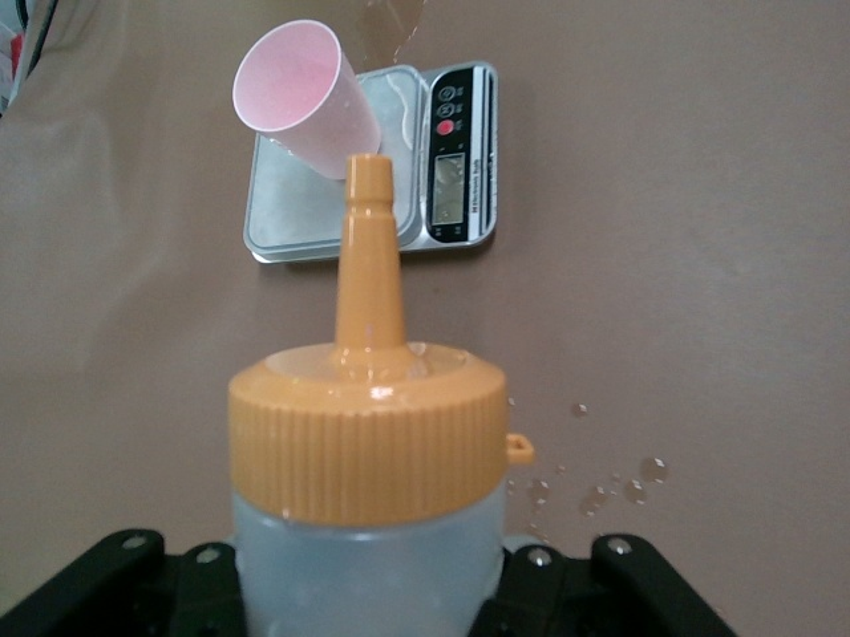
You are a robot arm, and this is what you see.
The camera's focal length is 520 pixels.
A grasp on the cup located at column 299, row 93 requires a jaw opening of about 7cm.
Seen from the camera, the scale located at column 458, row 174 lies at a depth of 37cm.
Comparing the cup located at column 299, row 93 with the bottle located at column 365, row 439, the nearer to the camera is the bottle.
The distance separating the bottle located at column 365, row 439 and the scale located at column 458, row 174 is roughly 32cm.
